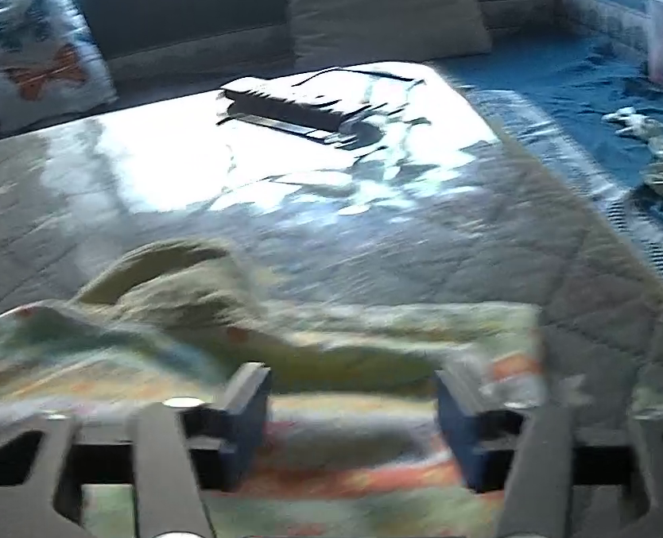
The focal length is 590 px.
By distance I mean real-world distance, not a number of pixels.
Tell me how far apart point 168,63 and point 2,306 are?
5.179 ft

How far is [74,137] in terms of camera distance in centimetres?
52.3

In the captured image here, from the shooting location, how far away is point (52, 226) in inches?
15.00

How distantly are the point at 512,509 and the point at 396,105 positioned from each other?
1.352 feet

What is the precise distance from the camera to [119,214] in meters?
0.384

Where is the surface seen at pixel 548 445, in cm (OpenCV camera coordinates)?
(3.1, 2.6, 7.9)

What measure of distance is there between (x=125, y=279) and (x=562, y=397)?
8.22 inches

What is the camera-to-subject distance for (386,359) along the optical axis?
220 mm

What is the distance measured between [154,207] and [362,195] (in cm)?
14.0

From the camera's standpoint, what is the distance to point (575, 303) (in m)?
0.265

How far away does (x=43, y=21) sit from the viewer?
57.76 inches

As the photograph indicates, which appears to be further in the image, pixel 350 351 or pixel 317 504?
pixel 350 351

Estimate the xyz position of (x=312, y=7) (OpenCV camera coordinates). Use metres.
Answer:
(-0.060, -0.779, 1.650)

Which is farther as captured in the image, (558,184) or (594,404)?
(558,184)

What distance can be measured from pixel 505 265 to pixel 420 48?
1507 millimetres

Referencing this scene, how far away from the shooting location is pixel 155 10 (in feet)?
5.411

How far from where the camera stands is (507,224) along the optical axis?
32.6 cm

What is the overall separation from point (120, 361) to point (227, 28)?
1.694m

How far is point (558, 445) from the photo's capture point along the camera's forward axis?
3.08 inches

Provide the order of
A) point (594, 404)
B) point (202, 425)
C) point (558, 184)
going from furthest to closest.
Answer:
point (558, 184) → point (594, 404) → point (202, 425)

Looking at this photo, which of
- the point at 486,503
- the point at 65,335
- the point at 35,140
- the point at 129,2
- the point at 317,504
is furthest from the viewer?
the point at 129,2

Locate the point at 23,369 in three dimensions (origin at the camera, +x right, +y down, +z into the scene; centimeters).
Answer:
(-13.2, 4.4, 22.7)

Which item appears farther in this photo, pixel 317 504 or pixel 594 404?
pixel 594 404
